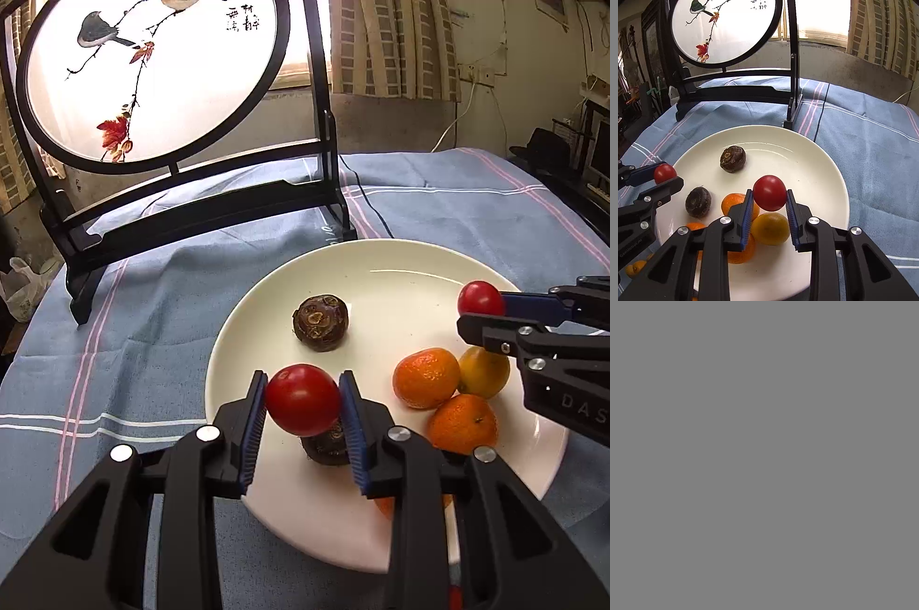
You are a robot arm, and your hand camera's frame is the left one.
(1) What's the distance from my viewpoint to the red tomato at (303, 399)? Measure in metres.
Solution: 0.100
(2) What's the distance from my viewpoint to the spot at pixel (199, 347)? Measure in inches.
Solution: 9.3
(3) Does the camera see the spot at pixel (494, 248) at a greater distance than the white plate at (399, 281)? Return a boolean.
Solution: True
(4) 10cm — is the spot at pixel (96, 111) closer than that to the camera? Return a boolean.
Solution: False
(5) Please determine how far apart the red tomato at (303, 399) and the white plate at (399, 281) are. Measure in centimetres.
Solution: 18.0
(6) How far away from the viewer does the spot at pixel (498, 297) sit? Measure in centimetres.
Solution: 14.0
